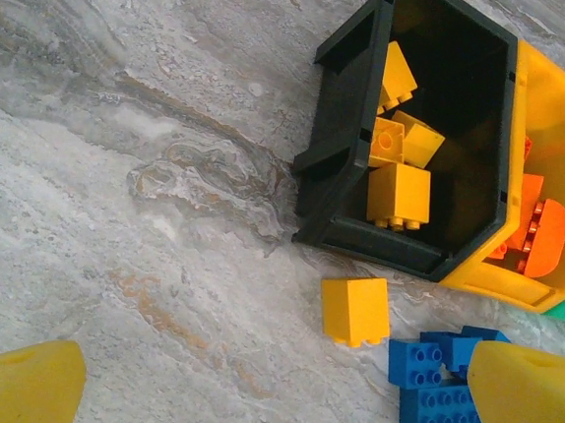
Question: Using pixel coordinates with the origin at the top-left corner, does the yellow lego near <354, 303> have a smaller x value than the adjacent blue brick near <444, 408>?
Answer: Yes.

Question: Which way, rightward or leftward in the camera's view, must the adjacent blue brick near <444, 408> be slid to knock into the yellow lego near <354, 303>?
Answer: Leftward.

